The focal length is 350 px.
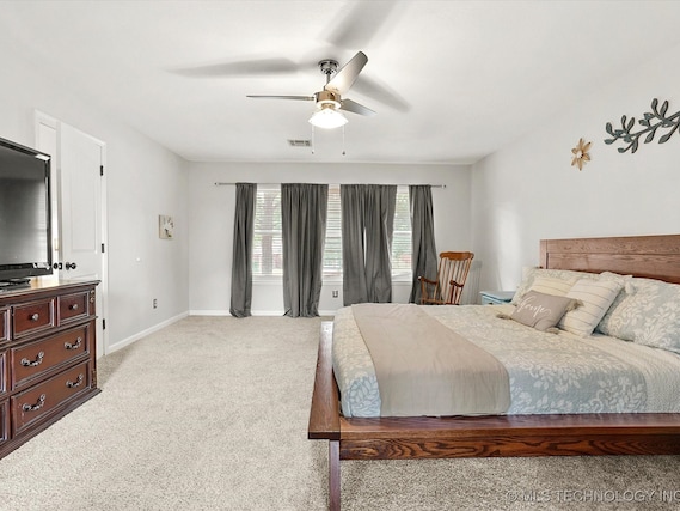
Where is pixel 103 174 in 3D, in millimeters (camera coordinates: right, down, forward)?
(-2352, -808, 3507)

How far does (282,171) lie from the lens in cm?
558

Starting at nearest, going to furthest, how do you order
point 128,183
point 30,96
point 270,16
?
point 270,16
point 30,96
point 128,183

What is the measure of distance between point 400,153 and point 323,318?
8.81ft

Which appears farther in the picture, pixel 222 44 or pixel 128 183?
pixel 128 183

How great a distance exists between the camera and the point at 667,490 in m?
1.58

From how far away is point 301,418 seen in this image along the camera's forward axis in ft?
7.35

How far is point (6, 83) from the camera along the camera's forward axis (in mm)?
2421

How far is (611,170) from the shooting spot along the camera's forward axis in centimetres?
281

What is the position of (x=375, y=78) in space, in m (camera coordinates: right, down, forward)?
(0.29, -1.41, 2.82)

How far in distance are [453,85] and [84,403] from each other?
145 inches

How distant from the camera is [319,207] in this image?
18.1ft

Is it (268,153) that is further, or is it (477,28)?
(268,153)

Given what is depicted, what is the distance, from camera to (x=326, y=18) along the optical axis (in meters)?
2.07

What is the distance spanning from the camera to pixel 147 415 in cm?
228

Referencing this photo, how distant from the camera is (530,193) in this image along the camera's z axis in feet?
13.0

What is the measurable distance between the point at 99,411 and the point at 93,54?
2.45 metres

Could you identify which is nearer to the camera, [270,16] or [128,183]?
[270,16]

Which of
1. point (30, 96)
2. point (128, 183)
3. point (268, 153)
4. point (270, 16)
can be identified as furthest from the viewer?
point (268, 153)

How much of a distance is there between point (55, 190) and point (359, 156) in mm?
3619

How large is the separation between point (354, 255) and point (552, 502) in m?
4.19

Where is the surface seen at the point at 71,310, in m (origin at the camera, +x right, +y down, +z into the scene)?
(-1.81, 0.37, 2.38)

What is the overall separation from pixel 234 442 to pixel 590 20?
318cm
